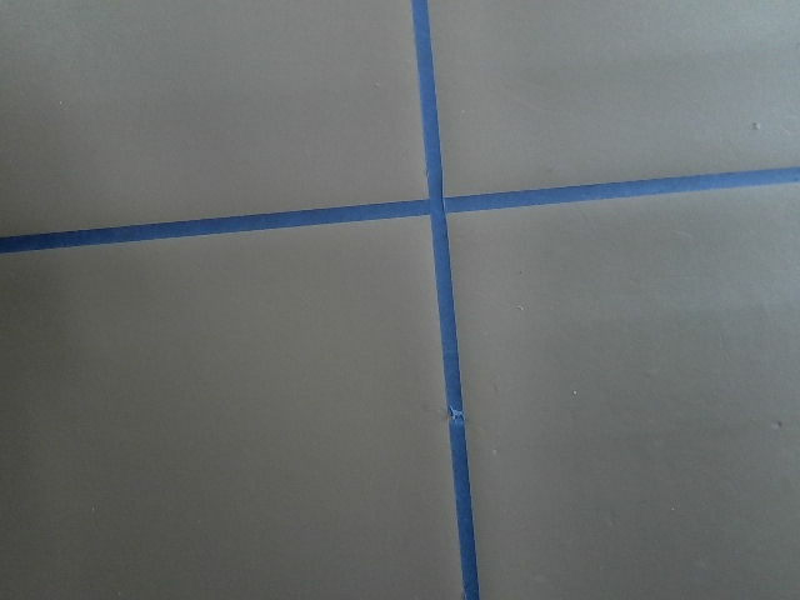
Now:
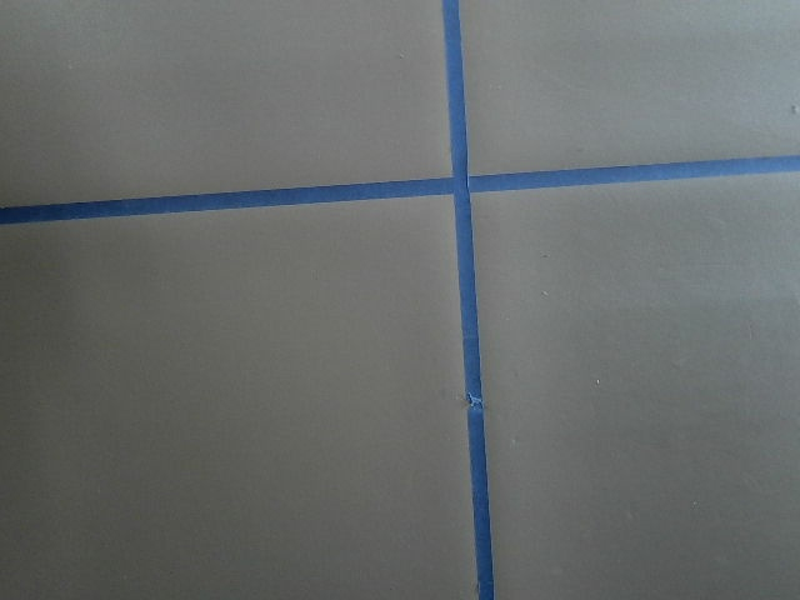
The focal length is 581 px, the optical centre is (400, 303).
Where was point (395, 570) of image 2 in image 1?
[383, 581]
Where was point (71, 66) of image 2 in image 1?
[62, 102]
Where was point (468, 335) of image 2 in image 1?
[447, 350]
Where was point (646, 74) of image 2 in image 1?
[612, 96]
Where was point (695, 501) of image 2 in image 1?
[673, 507]
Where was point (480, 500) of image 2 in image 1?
[464, 511]
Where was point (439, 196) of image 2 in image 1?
[416, 217]
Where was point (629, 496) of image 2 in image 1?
[609, 504]
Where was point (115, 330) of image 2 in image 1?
[107, 353]
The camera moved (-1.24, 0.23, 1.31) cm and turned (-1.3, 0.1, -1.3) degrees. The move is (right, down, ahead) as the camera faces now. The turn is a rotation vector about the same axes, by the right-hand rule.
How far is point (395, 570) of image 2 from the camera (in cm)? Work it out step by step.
Match in image 1: (383, 581)
Lens distortion: small
Corrected for the turn = (383, 581) rotated by (1.3, -0.1, 1.3) degrees = (376, 565)
Disparity in x = 376 - 395 = -19 px
Pixels from centre = 376 - 400 = -24 px
Depth = (focal length × move right - pixels from centre × move ahead) / disparity = (581 × (-1.24) - (-24) × 1.31) / (-19) = (-720.44 - (-31.44)) / (-19) = -689 / (-19) = 36.3 cm
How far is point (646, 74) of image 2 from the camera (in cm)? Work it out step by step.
Match in image 1: (612, 96)
Lens distortion: small
Corrected for the turn = (612, 96) rotated by (1.3, -0.1, 1.3) degrees = (617, 86)
Disparity in x = 617 - 646 = -29 px
Pixels from centre = 617 - 400 = 217 px
Depth = (focal length × move right - pixels from centre × move ahead) / disparity = (581 × (-1.24) - 217 × 1.31) / (-29) = (-720.44 - 284.27) / (-29) = -1004.71 / (-29) = 34.6 cm
